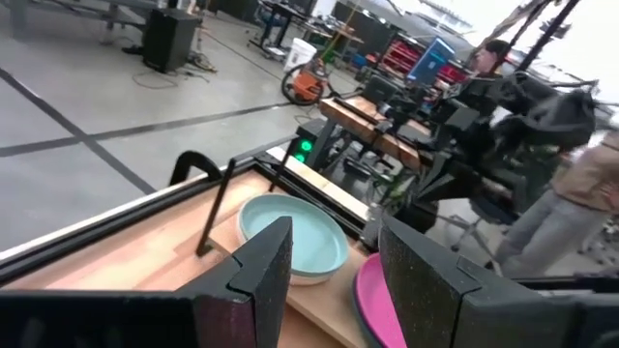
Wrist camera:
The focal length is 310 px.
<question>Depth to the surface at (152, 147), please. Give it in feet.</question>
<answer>7.2 feet.</answer>
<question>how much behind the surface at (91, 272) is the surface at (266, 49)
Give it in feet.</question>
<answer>16.2 feet.</answer>
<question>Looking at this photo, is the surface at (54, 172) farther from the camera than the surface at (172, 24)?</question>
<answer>No.</answer>
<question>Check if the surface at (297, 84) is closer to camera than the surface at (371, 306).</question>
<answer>No.</answer>
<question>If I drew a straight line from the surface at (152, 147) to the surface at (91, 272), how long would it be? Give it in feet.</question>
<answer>6.6 feet.</answer>
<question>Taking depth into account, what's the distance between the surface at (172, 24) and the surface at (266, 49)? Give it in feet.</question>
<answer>8.3 feet.</answer>
